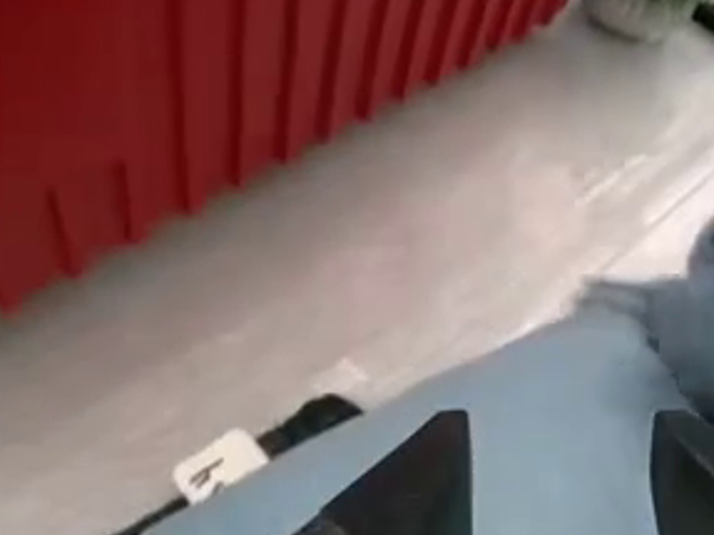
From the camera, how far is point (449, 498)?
0.261 ft

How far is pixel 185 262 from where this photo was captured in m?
0.45

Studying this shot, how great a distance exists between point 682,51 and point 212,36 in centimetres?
45.3

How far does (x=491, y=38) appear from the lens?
0.57m

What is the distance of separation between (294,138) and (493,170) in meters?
0.14

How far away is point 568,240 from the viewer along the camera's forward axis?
0.50 m

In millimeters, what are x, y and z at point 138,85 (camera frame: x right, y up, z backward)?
(-89, 75, -357)

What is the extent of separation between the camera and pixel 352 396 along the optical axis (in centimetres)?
41.2

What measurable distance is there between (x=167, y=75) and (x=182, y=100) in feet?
0.05

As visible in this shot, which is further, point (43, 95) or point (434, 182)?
point (434, 182)

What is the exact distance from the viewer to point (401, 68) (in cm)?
50.5

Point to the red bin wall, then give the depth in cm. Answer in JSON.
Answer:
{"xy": [108, 58], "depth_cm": 33.5}

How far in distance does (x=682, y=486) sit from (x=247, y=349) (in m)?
0.35

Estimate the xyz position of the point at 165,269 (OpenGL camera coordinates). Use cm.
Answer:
(-9.8, -0.2, -44.7)

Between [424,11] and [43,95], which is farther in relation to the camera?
[424,11]

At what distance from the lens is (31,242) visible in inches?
14.91

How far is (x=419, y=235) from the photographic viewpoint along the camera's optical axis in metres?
0.49
